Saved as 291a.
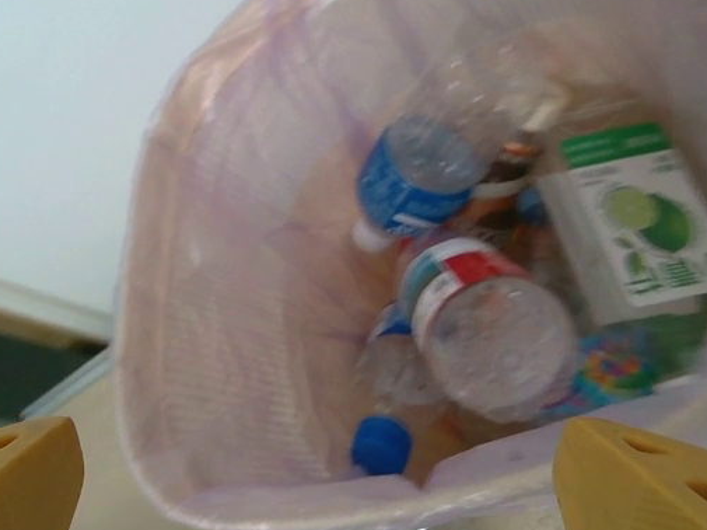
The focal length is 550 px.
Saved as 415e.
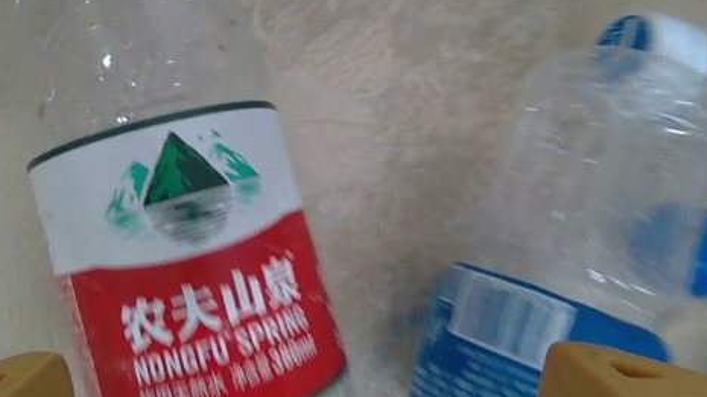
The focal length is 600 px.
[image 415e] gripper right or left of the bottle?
right
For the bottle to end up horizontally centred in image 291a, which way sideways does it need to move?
left
